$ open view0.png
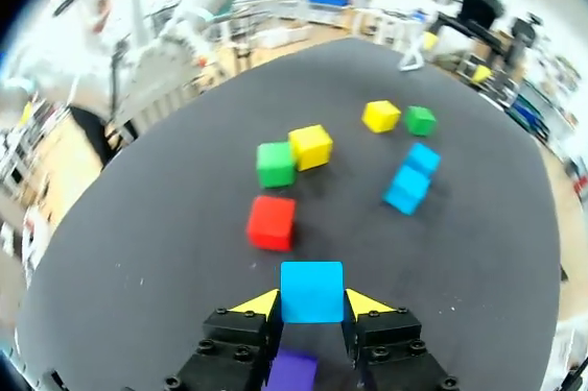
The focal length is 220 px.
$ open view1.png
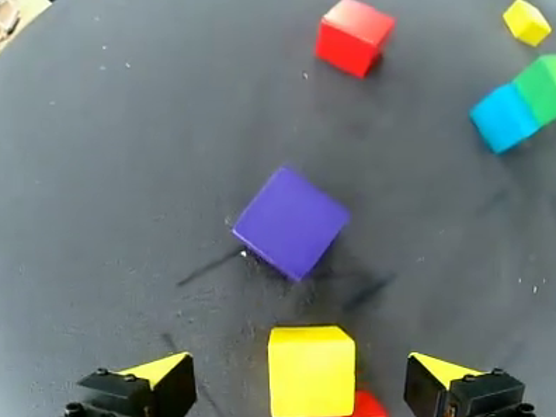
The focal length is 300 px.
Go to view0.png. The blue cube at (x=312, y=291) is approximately 3 centimeters in width.
